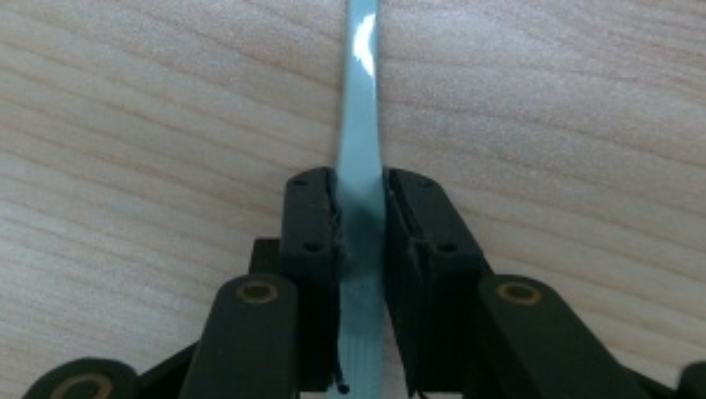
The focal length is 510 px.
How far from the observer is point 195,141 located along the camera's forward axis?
10.4cm

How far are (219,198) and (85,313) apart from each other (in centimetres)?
4.2

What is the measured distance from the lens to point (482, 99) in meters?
0.105

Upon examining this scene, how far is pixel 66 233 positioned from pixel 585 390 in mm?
101

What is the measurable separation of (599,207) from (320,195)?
0.065 meters

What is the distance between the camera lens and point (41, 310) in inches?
4.37

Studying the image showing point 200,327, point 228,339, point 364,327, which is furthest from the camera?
point 200,327

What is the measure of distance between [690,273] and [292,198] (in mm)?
91

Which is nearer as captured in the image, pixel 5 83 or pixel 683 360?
pixel 5 83

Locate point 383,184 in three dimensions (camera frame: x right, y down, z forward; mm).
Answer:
(5, -3, 89)

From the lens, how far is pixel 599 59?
104 mm

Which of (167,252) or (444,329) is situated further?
(167,252)

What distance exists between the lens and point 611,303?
0.386 feet

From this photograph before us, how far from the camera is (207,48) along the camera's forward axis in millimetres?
99

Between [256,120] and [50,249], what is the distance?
2.14 inches

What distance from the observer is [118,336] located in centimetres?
11.4

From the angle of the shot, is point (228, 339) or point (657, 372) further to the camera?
point (657, 372)

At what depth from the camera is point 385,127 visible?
0.332 feet

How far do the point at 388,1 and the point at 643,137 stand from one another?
0.059 meters

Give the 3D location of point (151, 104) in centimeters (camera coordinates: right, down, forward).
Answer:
(-4.2, -2.0, 10.1)

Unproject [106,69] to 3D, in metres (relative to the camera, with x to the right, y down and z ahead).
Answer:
(-0.050, -0.026, 0.099)

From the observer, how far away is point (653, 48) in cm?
10.4

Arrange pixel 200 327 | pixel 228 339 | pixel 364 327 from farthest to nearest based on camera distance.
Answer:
pixel 200 327 > pixel 364 327 > pixel 228 339
